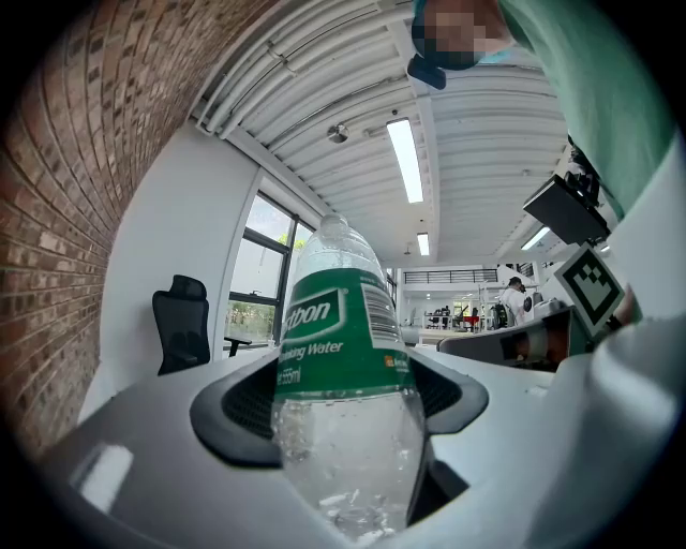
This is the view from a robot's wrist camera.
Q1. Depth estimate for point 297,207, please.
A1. The depth is 248.7 cm.

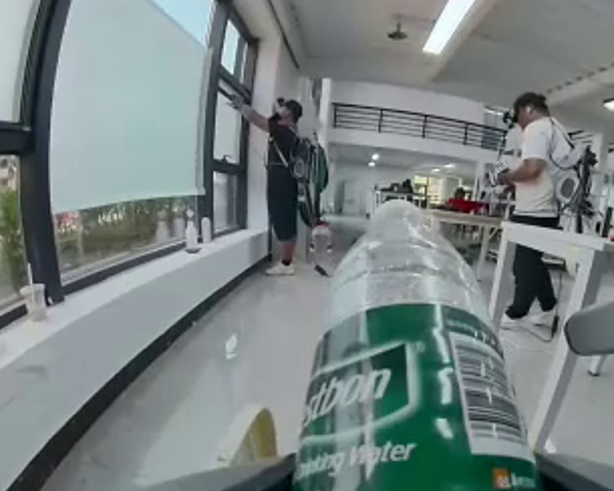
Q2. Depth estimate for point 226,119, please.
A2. The depth is 316.1 cm.

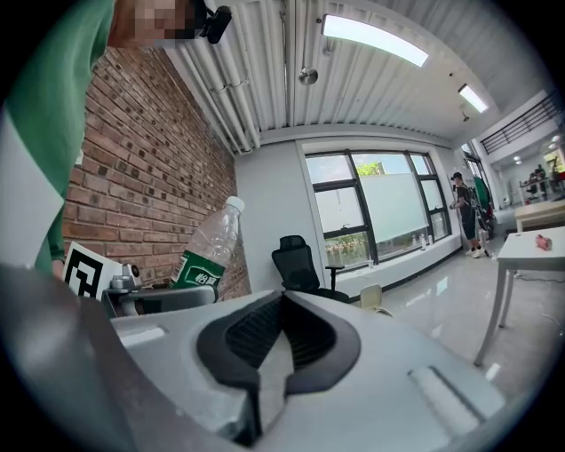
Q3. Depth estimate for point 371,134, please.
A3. The depth is 193.9 cm.

